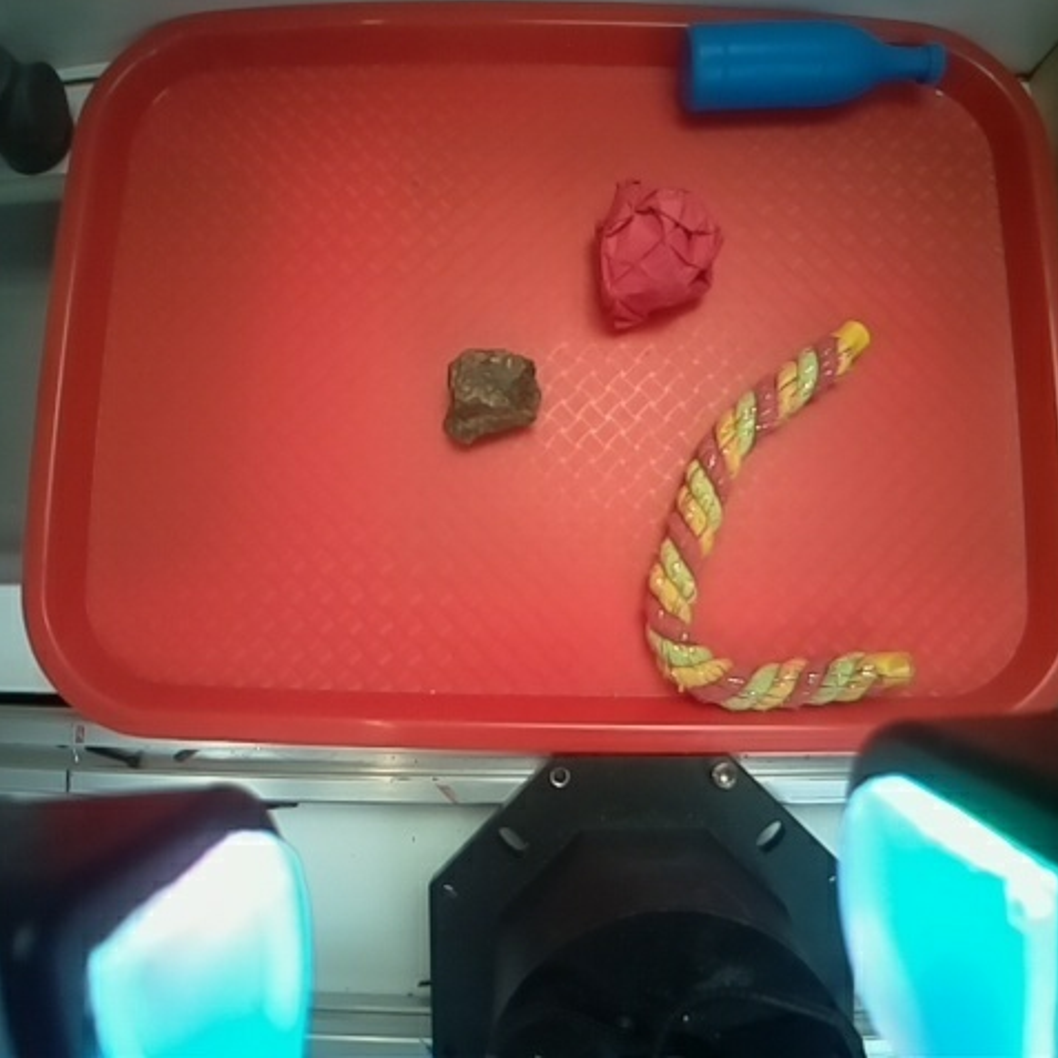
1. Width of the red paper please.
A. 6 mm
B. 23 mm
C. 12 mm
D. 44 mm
D
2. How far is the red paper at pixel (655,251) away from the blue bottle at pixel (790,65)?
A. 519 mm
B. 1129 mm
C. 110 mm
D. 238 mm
C
